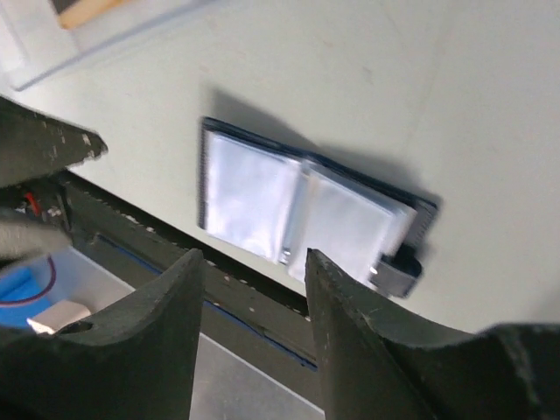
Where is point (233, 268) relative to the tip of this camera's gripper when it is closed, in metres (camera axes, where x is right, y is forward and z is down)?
(-0.033, 0.192, 0.035)

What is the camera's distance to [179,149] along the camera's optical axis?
294 mm

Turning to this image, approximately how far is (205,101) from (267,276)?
0.500ft

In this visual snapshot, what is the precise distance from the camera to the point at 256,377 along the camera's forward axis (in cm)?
41.6

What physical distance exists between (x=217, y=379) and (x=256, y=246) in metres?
0.266

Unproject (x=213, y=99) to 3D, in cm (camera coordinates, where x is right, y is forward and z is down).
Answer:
(-4.5, 25.2, -7.5)

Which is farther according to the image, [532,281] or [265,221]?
[265,221]

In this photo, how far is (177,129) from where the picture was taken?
28.3 centimetres

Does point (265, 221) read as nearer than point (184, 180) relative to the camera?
Yes

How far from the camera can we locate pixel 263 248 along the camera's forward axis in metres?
0.293

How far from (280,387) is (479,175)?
1.007ft

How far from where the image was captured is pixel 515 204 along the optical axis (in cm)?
19.5

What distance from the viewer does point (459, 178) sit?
0.202 m

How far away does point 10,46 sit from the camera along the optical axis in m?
0.334

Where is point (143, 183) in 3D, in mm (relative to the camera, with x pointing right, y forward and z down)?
(-126, 341, -25)

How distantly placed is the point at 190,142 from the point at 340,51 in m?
0.136

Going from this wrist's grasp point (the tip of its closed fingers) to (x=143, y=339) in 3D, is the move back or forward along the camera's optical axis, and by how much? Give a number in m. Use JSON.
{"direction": "back", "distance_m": 0.082}

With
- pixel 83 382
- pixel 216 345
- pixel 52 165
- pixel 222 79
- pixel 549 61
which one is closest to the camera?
pixel 83 382

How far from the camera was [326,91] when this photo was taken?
21.2cm

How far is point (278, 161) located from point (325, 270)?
0.440 feet

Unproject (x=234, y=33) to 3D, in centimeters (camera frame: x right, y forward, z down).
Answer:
(-2.7, 22.0, -10.4)

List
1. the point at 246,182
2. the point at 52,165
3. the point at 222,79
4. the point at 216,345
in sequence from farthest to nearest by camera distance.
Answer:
1. the point at 216,345
2. the point at 246,182
3. the point at 222,79
4. the point at 52,165

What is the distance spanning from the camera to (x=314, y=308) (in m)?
0.128

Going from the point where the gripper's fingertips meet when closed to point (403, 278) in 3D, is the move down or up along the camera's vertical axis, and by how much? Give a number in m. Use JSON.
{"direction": "down", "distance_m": 0.024}

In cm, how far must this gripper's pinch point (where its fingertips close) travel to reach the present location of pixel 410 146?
11.0

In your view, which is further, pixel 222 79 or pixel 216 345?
pixel 216 345

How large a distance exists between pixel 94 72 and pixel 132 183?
103 millimetres
